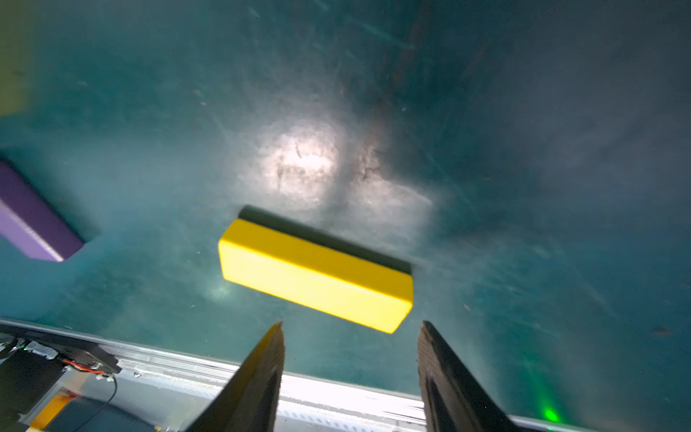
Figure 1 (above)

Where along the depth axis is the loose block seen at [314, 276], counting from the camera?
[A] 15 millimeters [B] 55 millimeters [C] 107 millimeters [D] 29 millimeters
C
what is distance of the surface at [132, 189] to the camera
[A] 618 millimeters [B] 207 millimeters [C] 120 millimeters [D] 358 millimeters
C
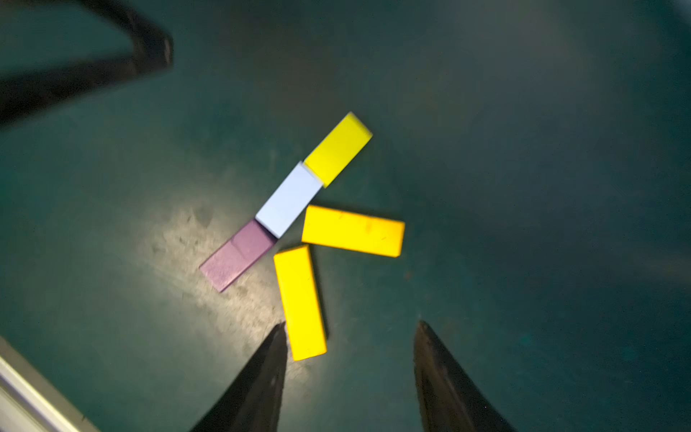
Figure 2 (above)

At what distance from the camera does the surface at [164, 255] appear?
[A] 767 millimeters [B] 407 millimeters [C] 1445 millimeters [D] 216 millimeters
D
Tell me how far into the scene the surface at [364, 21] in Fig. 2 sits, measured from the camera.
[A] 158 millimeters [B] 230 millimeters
B
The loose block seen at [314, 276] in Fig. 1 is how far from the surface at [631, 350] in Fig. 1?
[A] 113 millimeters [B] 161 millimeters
B
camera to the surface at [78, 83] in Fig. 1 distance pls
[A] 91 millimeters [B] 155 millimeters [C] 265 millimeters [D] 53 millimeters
A
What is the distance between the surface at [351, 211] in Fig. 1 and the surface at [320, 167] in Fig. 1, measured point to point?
22 millimeters
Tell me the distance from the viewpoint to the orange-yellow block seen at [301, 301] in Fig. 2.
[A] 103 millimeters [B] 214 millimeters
B
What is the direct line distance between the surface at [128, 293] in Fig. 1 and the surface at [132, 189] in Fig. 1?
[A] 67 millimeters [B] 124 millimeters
B
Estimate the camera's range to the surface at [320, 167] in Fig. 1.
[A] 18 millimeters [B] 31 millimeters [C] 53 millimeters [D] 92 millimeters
D
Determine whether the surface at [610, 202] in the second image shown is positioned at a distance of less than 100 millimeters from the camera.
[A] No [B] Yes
A
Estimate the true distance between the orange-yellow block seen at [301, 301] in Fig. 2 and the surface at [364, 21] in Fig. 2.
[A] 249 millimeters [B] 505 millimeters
A
